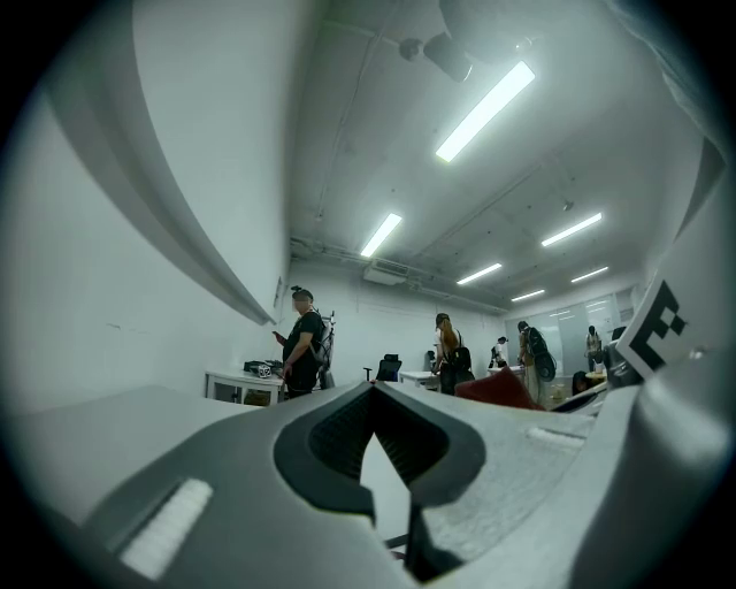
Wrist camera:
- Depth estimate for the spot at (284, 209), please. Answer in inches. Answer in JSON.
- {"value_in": 86.1}
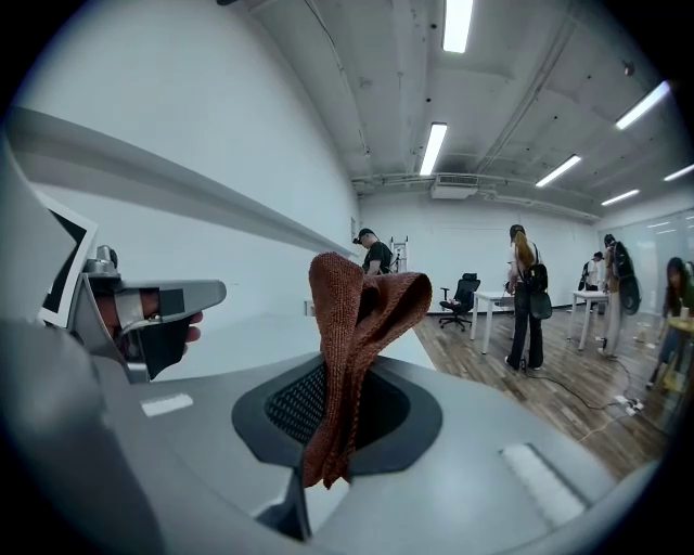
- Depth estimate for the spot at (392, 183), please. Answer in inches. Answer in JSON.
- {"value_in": 126.0}
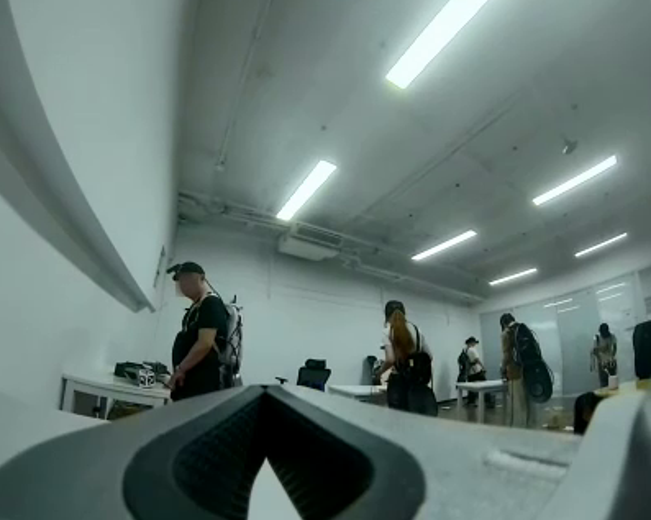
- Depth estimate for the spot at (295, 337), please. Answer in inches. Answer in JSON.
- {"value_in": 155.8}
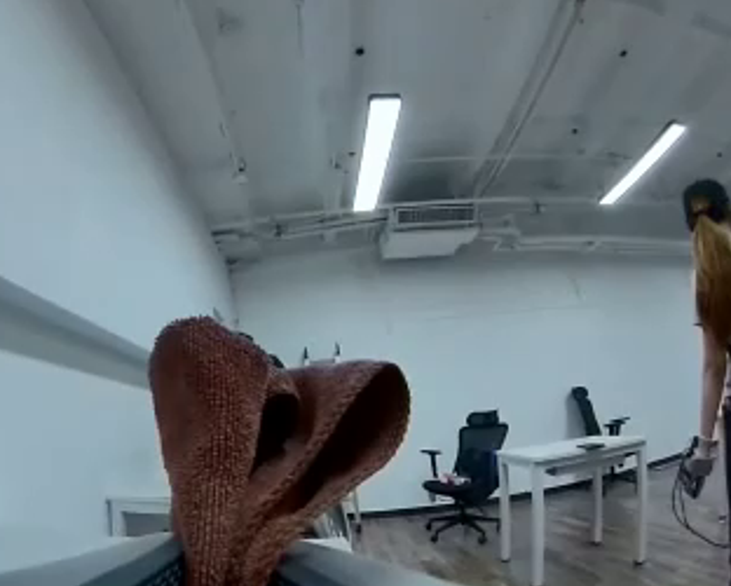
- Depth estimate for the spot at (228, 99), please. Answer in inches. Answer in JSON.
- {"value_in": 91.2}
